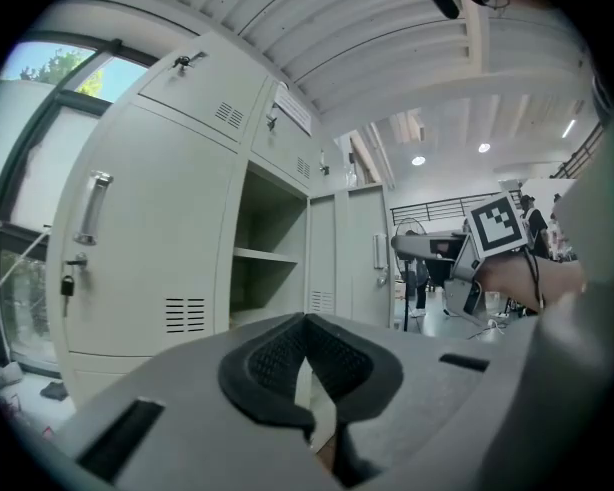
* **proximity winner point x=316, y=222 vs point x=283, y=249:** point x=316, y=222
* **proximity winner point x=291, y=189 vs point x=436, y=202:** point x=291, y=189
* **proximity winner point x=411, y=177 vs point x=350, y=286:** point x=350, y=286
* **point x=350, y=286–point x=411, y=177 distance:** 721.5 centimetres
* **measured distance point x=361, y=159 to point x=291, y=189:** 527.8 centimetres
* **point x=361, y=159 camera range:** 455.2 centimetres
